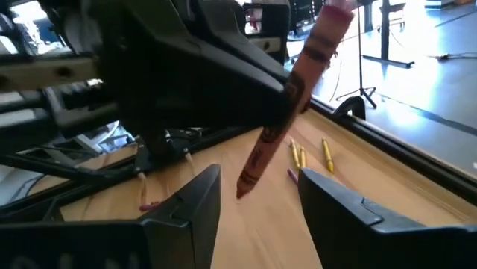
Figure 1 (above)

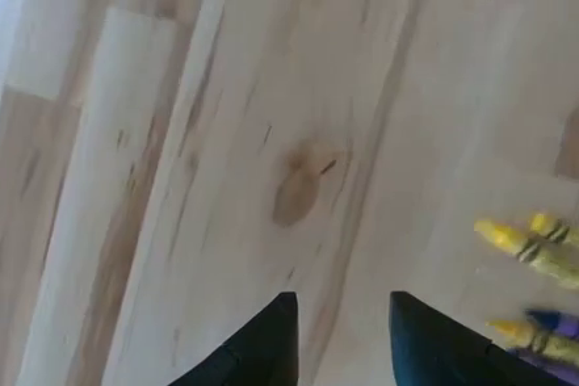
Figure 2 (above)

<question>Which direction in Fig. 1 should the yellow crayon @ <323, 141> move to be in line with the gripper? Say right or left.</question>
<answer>left</answer>
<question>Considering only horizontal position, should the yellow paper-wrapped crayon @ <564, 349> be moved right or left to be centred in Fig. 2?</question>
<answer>left</answer>
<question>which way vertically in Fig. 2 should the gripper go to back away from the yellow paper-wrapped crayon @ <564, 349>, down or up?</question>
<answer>up</answer>
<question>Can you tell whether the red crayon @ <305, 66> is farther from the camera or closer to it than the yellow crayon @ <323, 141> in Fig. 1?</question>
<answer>closer</answer>
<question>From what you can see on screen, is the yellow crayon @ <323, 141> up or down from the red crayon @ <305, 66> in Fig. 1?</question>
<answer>down</answer>
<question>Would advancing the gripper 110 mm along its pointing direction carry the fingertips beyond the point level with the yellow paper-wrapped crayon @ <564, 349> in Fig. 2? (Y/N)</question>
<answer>Y</answer>
